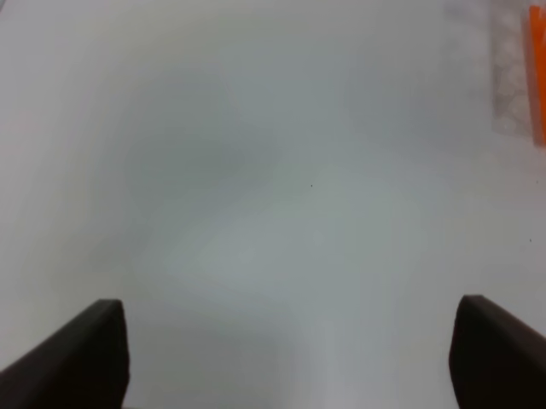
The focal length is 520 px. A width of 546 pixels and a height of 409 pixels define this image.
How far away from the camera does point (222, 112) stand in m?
0.41

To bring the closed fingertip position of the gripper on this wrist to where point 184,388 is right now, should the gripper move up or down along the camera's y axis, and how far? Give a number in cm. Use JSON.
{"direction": "down", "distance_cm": 8.0}

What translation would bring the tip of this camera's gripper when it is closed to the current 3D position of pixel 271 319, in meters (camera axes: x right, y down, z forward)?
(-0.008, 0.044, 0.216)

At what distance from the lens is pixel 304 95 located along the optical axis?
434 mm

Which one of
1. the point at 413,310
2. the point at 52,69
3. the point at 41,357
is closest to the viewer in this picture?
the point at 41,357

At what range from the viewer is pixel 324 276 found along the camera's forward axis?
0.36 m

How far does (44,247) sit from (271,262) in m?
0.15

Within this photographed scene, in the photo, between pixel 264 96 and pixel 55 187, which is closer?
pixel 55 187

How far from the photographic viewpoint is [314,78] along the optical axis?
44.5 centimetres

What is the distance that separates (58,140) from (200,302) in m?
0.17

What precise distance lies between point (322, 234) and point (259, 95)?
13.4cm

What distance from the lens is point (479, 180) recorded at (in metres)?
0.41

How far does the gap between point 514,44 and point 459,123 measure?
12.2 centimetres

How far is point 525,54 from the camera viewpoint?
19.24 inches

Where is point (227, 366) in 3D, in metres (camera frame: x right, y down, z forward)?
(-0.032, 0.100, 0.325)

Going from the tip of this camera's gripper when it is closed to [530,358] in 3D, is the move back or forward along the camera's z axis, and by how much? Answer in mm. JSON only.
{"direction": "back", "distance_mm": 32}

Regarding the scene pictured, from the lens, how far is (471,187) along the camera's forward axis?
40.8 centimetres

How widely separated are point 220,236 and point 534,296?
0.23m

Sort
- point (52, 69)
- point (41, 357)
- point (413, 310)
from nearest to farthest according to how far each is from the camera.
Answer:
point (41, 357)
point (413, 310)
point (52, 69)

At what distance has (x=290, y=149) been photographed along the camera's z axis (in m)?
0.41

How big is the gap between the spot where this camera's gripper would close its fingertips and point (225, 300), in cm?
22.5

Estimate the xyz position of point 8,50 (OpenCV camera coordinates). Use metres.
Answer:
(-0.217, -0.127, 0.421)

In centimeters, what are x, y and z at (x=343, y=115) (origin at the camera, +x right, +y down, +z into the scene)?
(5.4, -7.6, 42.9)

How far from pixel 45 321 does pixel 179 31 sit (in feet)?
0.87

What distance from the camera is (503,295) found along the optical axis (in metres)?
0.37

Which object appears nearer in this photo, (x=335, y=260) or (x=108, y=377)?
(x=108, y=377)
